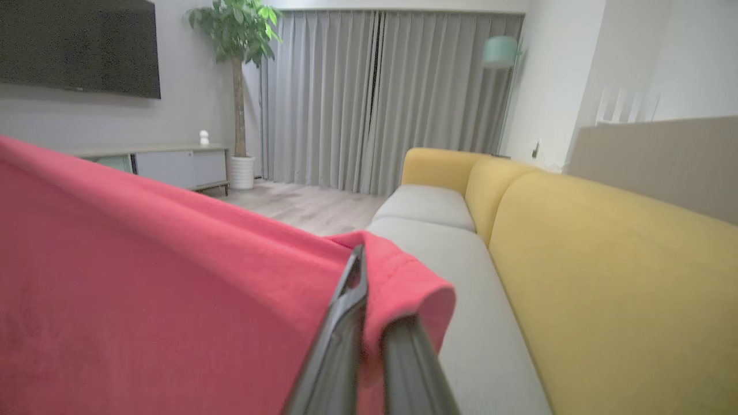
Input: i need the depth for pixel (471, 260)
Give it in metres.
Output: 1.01
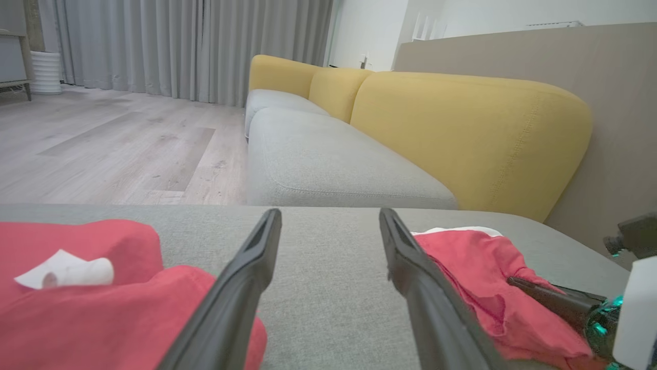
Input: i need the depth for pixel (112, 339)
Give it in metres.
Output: 0.10
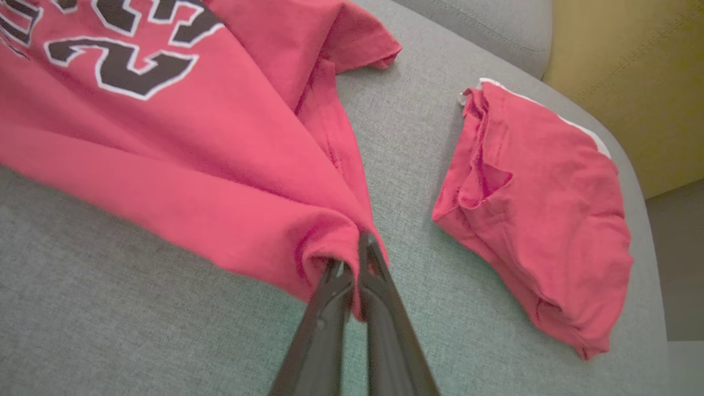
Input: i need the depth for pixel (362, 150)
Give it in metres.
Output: 0.19
